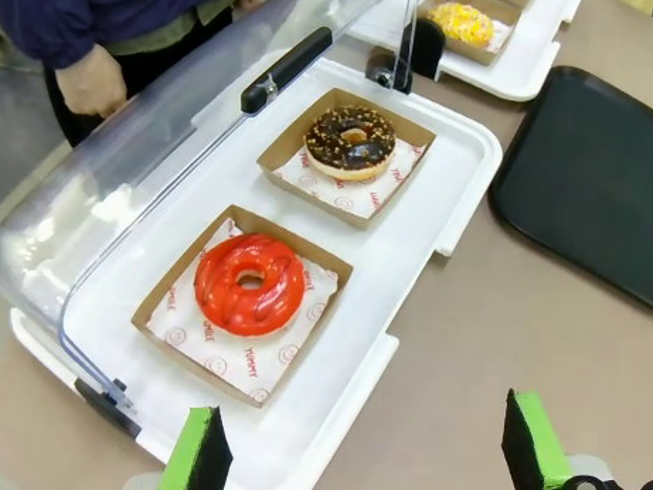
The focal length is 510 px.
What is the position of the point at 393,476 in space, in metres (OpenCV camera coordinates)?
(0.052, 0.180, 0.369)

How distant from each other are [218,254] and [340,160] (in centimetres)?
16.3

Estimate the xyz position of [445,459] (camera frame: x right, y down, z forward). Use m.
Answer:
(0.095, 0.171, 0.377)

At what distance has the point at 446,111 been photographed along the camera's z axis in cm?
56.2

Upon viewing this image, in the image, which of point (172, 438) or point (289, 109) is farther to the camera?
point (289, 109)

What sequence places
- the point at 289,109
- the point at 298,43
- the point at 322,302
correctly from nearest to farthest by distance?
the point at 298,43 < the point at 322,302 < the point at 289,109

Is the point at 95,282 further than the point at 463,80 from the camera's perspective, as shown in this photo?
No

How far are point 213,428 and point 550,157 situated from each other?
55.8cm

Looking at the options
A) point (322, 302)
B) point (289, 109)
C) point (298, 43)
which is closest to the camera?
point (298, 43)

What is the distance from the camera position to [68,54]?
1.634ft

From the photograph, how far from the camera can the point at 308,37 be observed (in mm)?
329

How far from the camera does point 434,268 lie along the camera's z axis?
477 mm

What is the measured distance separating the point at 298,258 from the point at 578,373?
0.923 feet

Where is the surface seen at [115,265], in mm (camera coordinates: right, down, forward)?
(-201, 18, 458)

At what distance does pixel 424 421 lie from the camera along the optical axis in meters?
0.40

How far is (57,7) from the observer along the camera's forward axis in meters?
0.46

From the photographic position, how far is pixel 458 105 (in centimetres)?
61.0

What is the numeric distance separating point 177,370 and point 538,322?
0.33 meters

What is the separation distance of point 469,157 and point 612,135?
0.24 m

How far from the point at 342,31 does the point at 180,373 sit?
11.89 inches

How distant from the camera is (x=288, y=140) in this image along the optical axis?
1.712ft

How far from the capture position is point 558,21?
0.73 m

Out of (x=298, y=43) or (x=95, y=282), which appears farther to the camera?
(x=95, y=282)
